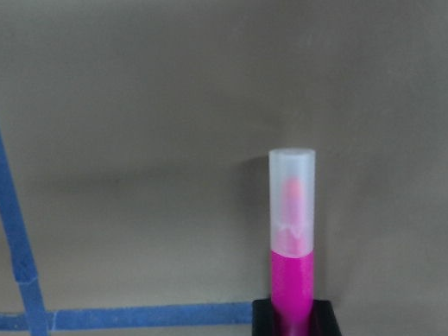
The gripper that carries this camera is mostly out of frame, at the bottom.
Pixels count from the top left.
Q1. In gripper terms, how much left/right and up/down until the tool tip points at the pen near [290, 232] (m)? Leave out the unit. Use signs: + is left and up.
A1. (+0.002, +0.042)

